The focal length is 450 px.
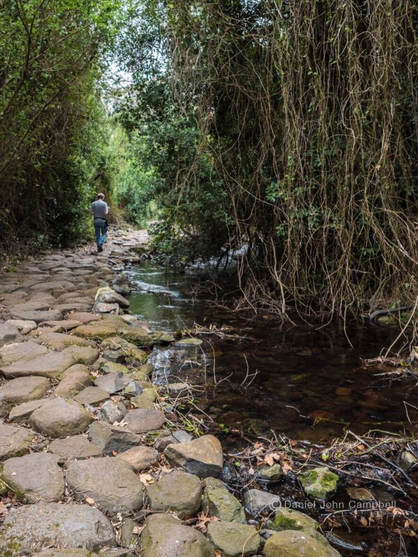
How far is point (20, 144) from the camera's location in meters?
6.93

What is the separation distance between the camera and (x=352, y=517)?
2.31 meters

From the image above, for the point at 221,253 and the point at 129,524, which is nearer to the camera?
the point at 129,524

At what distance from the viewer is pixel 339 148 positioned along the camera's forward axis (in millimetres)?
5066

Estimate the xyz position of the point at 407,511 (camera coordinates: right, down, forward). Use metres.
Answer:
(1.02, 1.20, 2.34)

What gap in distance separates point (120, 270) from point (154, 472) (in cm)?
747

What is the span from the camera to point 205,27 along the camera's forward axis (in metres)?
5.66

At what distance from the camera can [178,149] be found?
6994 millimetres

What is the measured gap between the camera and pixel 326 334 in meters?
5.20

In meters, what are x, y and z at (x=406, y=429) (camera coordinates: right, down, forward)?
(1.34, 1.03, 3.11)

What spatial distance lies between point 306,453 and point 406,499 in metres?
0.60

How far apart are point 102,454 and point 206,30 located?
17.1 feet

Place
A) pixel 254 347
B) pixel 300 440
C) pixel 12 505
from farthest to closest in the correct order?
pixel 254 347 > pixel 300 440 > pixel 12 505

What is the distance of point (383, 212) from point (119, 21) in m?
5.47

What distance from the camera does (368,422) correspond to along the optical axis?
10.5 feet

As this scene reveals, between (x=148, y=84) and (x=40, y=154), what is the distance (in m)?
2.32

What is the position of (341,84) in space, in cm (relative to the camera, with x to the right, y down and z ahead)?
(141, -207, 493)

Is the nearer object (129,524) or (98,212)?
(129,524)

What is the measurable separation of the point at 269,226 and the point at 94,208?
634 centimetres

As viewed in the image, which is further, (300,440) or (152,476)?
(300,440)

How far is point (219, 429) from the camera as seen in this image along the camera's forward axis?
3.13 meters

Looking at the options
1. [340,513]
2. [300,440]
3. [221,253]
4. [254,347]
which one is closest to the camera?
[340,513]

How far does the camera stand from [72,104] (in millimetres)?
9041
